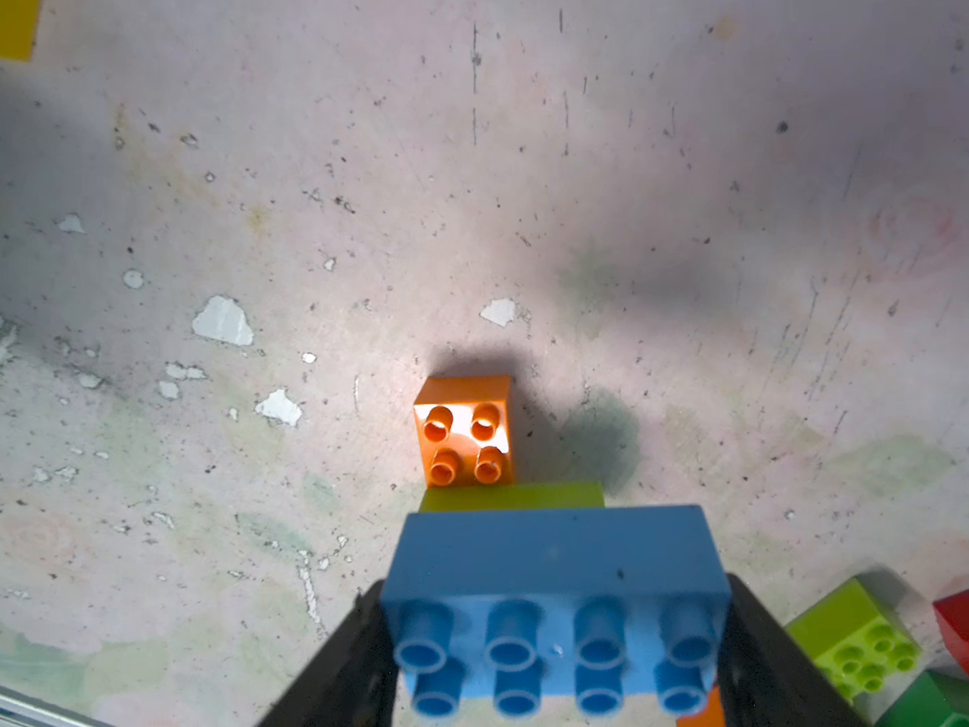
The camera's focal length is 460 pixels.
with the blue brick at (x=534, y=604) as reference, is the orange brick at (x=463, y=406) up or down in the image up
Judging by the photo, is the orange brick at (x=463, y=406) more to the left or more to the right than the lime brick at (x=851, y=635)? left
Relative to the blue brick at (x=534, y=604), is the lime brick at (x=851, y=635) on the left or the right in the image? right
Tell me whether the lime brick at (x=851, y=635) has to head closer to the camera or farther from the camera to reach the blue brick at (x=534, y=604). closer
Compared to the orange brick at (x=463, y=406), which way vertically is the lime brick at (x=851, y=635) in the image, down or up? down
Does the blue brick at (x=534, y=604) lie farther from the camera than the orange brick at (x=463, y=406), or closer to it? closer
